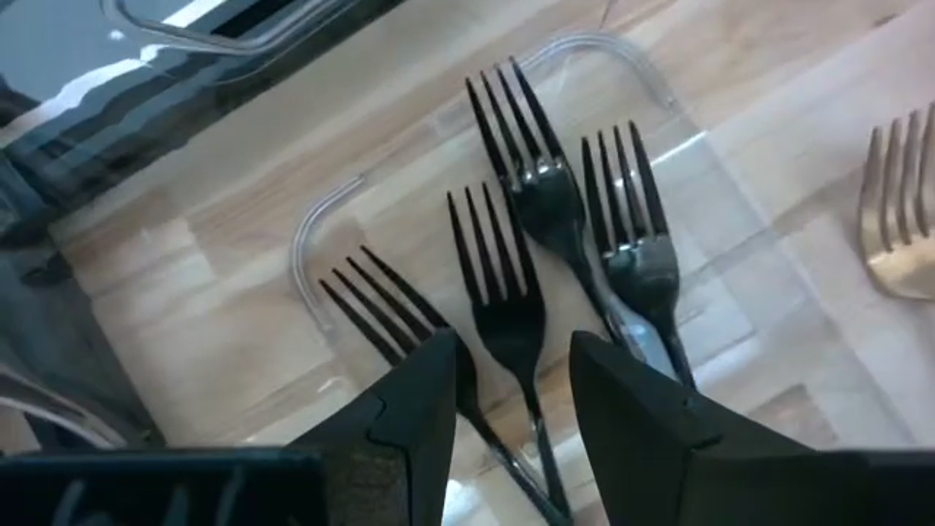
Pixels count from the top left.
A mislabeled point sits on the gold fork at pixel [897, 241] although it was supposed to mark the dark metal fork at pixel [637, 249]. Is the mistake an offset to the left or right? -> Right.
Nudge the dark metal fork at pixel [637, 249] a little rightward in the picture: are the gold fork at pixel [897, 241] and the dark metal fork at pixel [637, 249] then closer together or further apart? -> Closer together.
